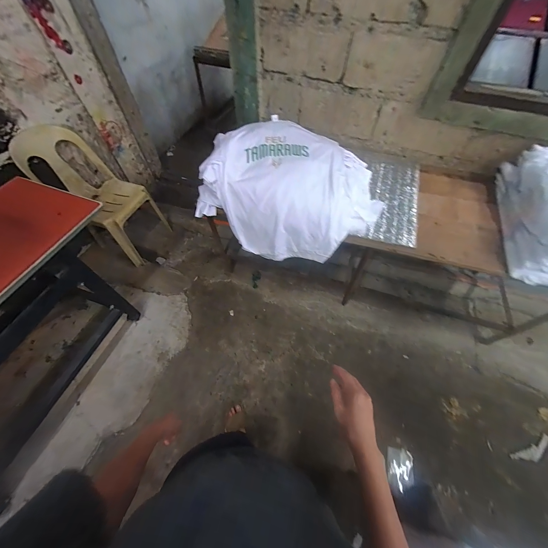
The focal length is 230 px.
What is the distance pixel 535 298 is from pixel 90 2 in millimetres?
2869

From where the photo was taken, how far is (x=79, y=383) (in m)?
1.267

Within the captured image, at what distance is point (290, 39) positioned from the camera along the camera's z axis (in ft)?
3.396

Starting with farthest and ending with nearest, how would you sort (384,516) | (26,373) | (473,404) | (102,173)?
1. (102,173)
2. (26,373)
3. (473,404)
4. (384,516)

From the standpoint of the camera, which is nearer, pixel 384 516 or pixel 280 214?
pixel 384 516

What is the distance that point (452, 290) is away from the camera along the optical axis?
1520 mm

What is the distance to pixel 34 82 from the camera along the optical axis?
3.876ft

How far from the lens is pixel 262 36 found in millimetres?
1053

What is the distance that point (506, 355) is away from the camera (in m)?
1.216

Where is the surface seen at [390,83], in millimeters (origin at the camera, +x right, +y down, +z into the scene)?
(518, -844, 1035)

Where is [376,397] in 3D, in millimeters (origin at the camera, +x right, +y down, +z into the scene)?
(539, 650, 1223)

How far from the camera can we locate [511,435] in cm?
110.6

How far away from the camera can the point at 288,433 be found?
1.160 meters

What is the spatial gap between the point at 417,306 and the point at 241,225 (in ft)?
3.720

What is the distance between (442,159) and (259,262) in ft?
3.761

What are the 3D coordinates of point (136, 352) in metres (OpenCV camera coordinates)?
(-0.794, 0.453, 1.344)

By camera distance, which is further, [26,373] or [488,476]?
[26,373]

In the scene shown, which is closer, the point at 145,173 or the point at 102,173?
the point at 102,173

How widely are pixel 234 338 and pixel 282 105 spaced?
1.321 meters

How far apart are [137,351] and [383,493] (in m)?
1.392

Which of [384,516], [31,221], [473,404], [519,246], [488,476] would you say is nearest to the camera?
[384,516]

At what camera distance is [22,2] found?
1.068 meters

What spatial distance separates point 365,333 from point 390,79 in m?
1.232
